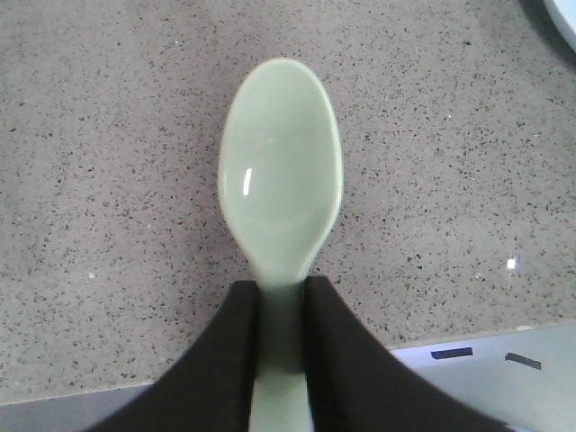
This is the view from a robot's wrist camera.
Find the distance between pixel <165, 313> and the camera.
25.6 centimetres.
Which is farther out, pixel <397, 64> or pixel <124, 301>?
Pixel <397, 64>.
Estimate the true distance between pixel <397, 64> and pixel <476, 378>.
19.9 centimetres.
